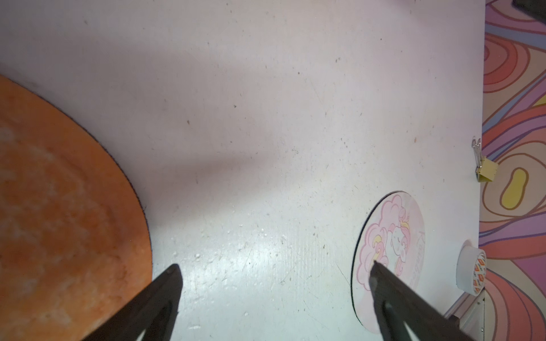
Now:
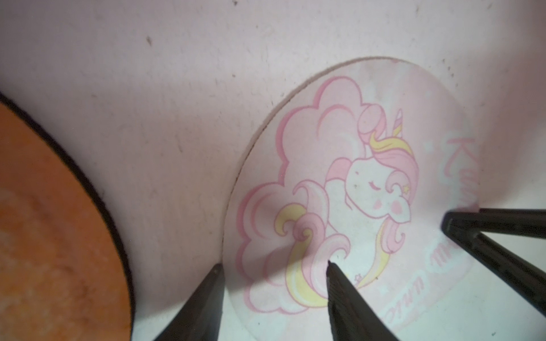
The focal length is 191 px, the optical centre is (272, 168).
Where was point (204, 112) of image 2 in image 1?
[212, 160]
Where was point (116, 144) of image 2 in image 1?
[159, 177]
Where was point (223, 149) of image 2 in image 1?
[220, 182]
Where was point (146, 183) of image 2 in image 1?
[172, 202]
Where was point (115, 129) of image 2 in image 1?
[160, 168]
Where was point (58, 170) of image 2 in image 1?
[126, 191]
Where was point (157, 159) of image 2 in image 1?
[181, 187]
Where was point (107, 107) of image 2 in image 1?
[158, 155]
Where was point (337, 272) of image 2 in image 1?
on the gripper
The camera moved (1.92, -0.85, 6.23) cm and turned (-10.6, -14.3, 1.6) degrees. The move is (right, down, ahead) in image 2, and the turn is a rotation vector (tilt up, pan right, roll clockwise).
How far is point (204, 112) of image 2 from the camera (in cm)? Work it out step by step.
Same point in image 1: (212, 160)
Lens distortion: small
Without the rotation = (212, 160) rotated by (10.6, 14.3, -1.6) degrees = (260, 126)
Parallax in x = 260 − 204 = 56 px
Pixels from centre = 260 − 272 = -12 px
Depth = (focal length × move right − pixels from centre × move ahead) / parallax = (191 × 1.92 − (-12) × 6.23) / 56 = (366.72 − (-74.76)) / 56 = 441.48 / 56 = 7.9 cm
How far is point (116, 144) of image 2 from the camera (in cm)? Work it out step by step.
Same point in image 1: (159, 177)
Lens distortion: small
Without the rotation = (159, 177) rotated by (10.6, 14.3, -1.6) degrees = (215, 144)
Parallax in x = 215 − 116 = 99 px
Pixels from centre = 215 − 272 = -57 px
Depth = (focal length × move right − pixels from centre × move ahead) / parallax = (191 × 1.92 − (-57) × 6.23) / 99 = (366.72 − (-355.11)) / 99 = 721.83 / 99 = 7.3 cm
